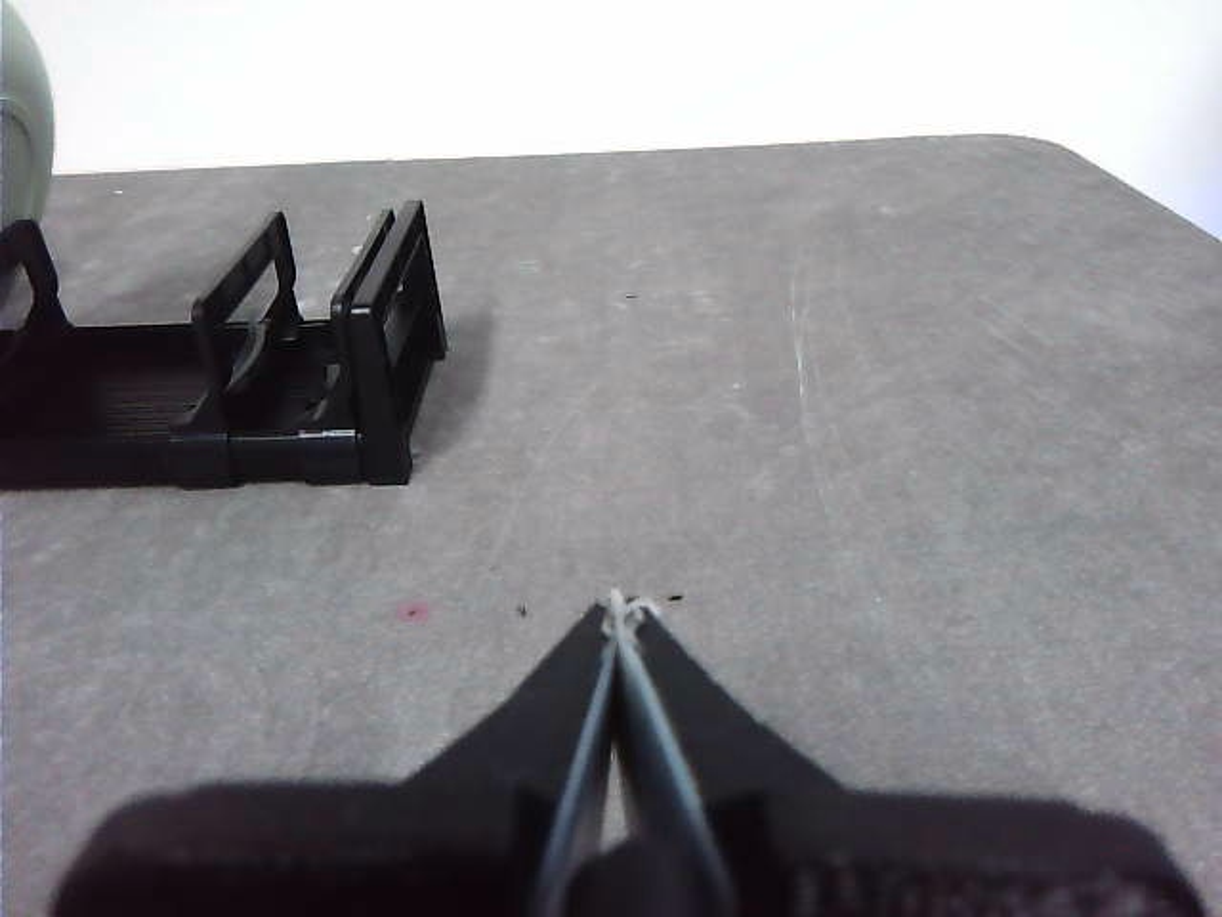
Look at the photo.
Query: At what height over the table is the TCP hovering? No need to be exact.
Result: approx. 11 cm
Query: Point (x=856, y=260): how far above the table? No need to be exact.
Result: approx. 0 cm
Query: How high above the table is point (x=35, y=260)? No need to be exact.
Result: approx. 6 cm
